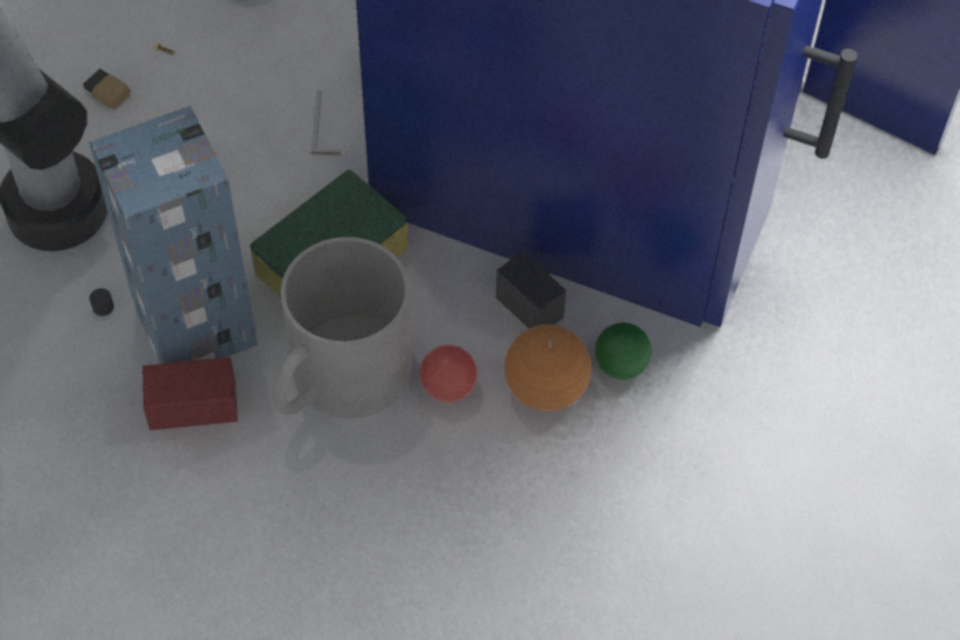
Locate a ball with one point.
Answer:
[448, 373]

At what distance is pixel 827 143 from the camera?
131.1 cm

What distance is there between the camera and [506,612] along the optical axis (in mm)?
1272

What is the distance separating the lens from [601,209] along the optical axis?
1326mm

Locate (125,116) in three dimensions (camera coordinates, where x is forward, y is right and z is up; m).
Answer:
(1.501, -0.291, 0.167)

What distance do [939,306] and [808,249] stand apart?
4.31 inches

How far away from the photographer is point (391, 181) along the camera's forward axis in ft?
4.62

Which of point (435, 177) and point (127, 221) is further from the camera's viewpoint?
point (435, 177)

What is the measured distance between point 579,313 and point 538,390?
4.28 inches

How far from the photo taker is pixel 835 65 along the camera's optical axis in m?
1.25

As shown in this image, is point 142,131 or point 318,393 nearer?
point 142,131

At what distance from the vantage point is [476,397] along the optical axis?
53.68 inches

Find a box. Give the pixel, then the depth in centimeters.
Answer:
(177, 237), 123.2 centimeters

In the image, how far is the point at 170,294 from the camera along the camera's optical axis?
4.202 ft

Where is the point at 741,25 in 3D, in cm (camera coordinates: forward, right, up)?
(111.4, 15.9, 17.9)

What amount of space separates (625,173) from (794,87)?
13.2 centimetres

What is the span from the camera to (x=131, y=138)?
122.3 cm

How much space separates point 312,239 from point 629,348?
0.836 ft
